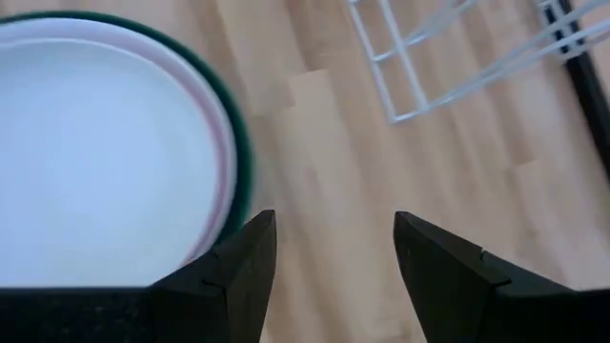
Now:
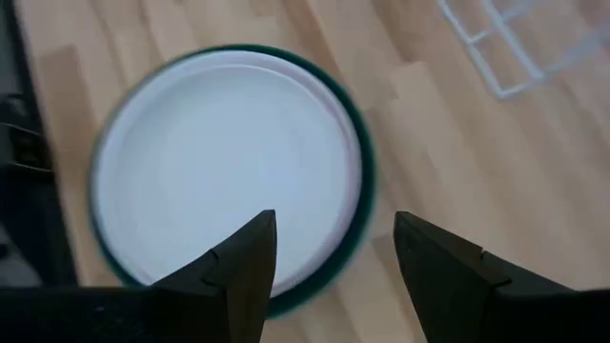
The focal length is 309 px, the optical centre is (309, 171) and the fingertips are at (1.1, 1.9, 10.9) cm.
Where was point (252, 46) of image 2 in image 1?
[118, 19]
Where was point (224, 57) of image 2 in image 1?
[78, 28]
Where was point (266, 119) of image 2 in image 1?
[127, 112]
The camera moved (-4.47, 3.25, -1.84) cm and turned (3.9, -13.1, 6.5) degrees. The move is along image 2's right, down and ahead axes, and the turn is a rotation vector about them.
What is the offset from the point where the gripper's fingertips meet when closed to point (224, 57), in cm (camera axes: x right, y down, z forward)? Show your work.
In image 1: (78, 28)
Lens distortion: small
Without the rotation = (78, 28) rotated by (-3.9, 13.1, -6.5) degrees = (166, 88)
Disparity in x = 166 - 224 = -58 px
Pixels from centre = 166 - 309 = -143 px
Depth = (focal length * move right - pixels from centre * move ahead) / disparity = (309 * (-4.47) - (-143) * (-1.84)) / (-58) = (-1381.23 - 263.12) / (-58) = -1644.35 / (-58) = 28.4 cm
Right of the camera = (x - centre x) * depth / focal length = (224 - 309) * 28.4 / 309 = -7.8 cm
Down from the camera = (y - centre y) * depth / focal length = (57 - 171) * 28.4 / 309 = -10.5 cm
From the fingertips = (right, down, depth) - fingertips = (-7.8, -10.5, 28.4) - (1.1, 1.9, 10.9) = (-8.9, -12.4, 17.5) cm
If I closed now, would that point be between the fingertips? no
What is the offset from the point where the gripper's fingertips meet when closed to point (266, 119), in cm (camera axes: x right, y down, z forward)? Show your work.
In image 1: (127, 112)
Lens distortion: small
Without the rotation = (127, 112) rotated by (-3.9, 13.1, -6.5) degrees = (209, 153)
Disparity in x = 209 - 266 = -57 px
Pixels from centre = 209 - 309 = -100 px
Depth = (focal length * move right - pixels from centre * move ahead) / disparity = (309 * (-4.47) - (-100) * (-1.84)) / (-57) = (-1381.23 - 184) / (-57) = -1565.23 / (-57) = 27.5 cm
Right of the camera = (x - centre x) * depth / focal length = (266 - 309) * 27.5 / 309 = -3.8 cm
Down from the camera = (y - centre y) * depth / focal length = (119 - 171) * 27.5 / 309 = -4.6 cm
From the fingertips = (right, down, depth) - fingertips = (-3.8, -4.6, 27.5) - (1.1, 1.9, 10.9) = (-4.9, -6.5, 16.6) cm
If I closed now, would that point be between the fingertips? no
